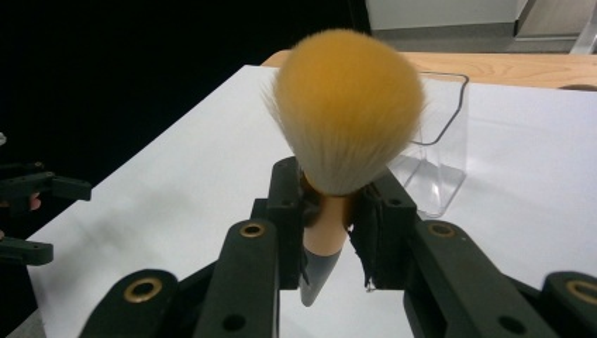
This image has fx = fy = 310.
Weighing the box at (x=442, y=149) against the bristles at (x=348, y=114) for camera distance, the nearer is the bristles.
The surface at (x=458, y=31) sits 170.0 cm from the camera.
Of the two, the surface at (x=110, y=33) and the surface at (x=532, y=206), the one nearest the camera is the surface at (x=532, y=206).
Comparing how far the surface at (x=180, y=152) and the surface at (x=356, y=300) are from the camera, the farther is the surface at (x=180, y=152).
